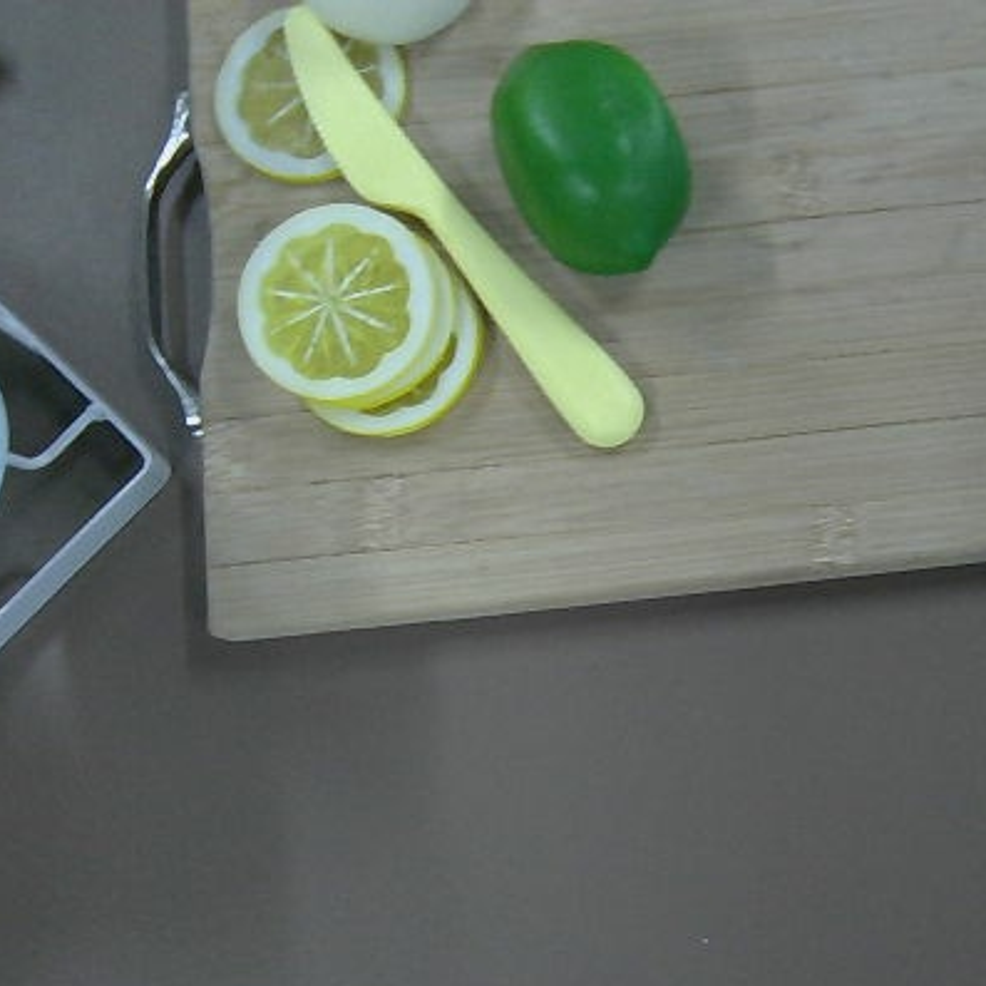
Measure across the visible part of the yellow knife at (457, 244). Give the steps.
True size ≈ 16.0 cm
Opposite edges: (289, 50), (626, 438)
Apparent size = sqrt((626 - 289)^2 + (438 - 50)^2) = 514 px
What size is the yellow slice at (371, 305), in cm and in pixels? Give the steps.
True size ≈ 6.1 cm
Opposite edges: (239, 305), (450, 305)
Apparent size = 450 - 239 = 211 px
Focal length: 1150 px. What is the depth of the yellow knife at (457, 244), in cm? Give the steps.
Distance = focal length * true size / apparent size = 1150 * 16.0 / 514 = 35.8 cm
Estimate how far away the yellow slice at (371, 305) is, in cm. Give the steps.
Distance = focal length * true size / apparent size = 1150 * 6.1 / 211 = 33.2 cm
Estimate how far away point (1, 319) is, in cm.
35.3
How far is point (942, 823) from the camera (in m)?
0.342
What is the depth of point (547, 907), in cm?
34.0
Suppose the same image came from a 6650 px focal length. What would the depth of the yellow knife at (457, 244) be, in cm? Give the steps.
Distance = focal length * true size / apparent size = 6650 * 16.0 / 514 = 207.0 cm
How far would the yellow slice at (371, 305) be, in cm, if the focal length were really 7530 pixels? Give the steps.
Distance = focal length * true size / apparent size = 7530 * 6.1 / 211 = 217.7 cm
